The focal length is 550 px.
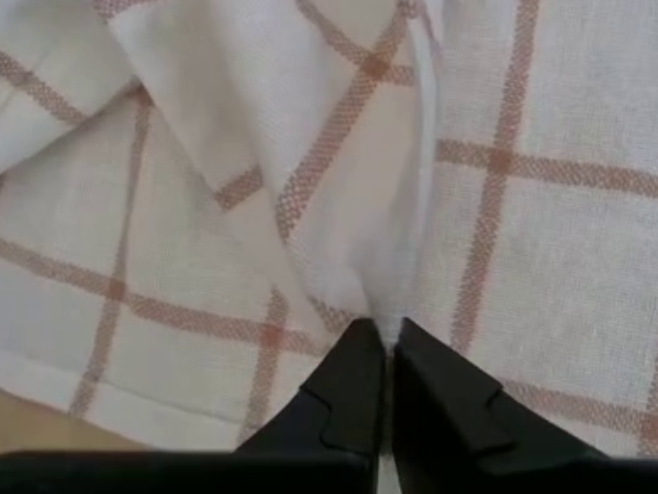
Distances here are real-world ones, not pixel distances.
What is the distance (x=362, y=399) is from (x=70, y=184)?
0.141 metres

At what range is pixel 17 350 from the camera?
178 mm

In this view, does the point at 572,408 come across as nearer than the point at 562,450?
No

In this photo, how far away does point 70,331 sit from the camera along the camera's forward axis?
0.570ft

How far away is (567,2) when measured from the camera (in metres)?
0.153

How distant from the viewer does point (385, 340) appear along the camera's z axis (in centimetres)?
9.4

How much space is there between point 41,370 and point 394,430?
0.135 metres

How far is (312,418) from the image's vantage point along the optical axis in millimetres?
66

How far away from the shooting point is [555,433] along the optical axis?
0.063 metres

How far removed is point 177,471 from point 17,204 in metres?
0.171

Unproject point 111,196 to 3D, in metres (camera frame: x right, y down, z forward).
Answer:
(-0.069, -0.016, 0.171)

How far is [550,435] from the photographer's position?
62 millimetres

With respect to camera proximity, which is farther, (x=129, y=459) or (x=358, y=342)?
(x=358, y=342)

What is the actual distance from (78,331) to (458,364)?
0.135 m

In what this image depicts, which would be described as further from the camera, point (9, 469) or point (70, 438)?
point (70, 438)

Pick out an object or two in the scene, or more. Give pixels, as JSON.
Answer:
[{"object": "towel", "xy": [399, 287]}]

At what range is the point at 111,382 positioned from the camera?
0.170m

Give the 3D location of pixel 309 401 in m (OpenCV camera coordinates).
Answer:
(-0.003, 0.020, 0.070)
